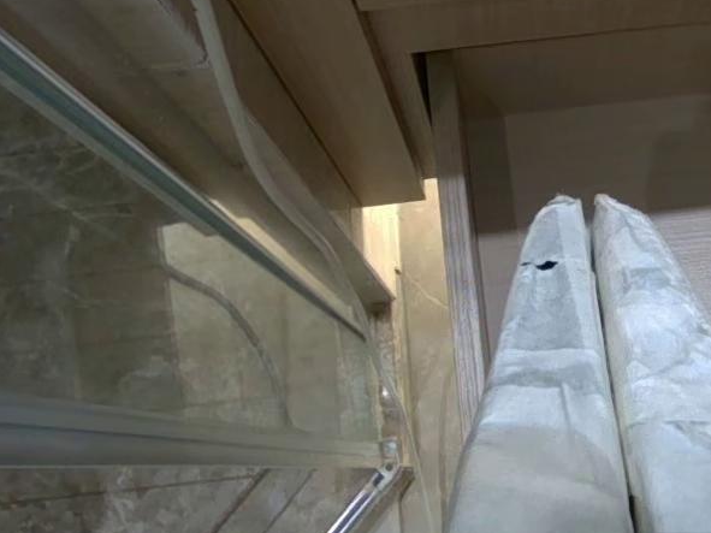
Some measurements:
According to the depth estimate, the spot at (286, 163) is 18.7 in from the camera.
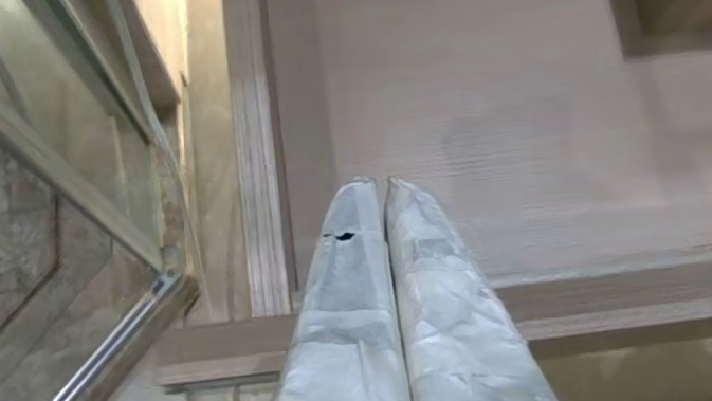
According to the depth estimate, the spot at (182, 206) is 25.2 in from the camera.
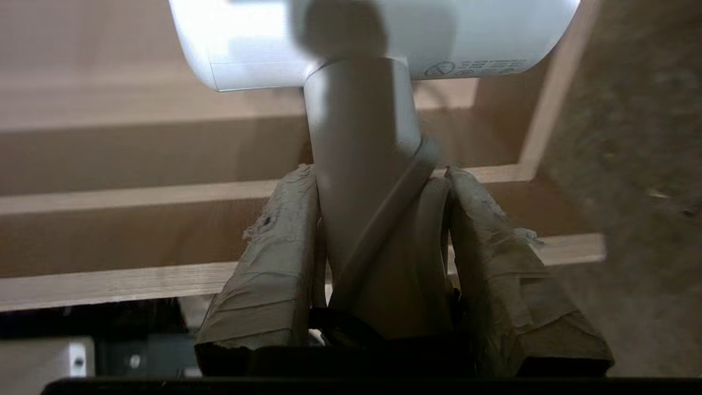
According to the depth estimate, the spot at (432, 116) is 15.8 in from the camera.
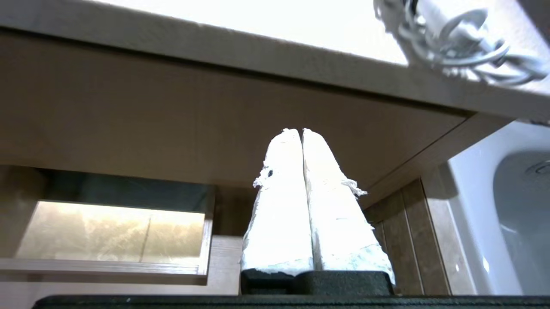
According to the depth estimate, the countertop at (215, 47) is 9.5 in from the camera.
